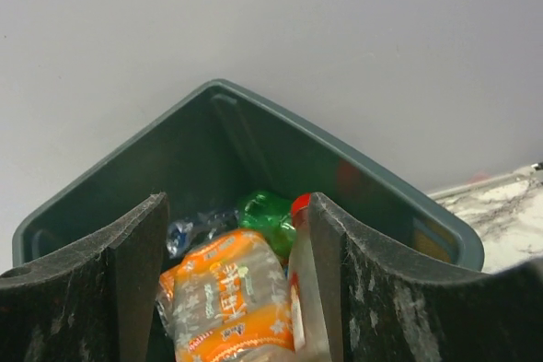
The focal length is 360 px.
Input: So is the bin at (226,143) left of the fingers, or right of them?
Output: Left
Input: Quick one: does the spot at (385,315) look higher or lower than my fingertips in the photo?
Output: Lower
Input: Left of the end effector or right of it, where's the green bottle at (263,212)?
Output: Right
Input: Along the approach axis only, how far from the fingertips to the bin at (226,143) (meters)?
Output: 0.216 m
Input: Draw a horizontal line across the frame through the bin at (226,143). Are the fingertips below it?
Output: Yes
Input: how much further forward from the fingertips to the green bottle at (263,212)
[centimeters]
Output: 13.8 cm
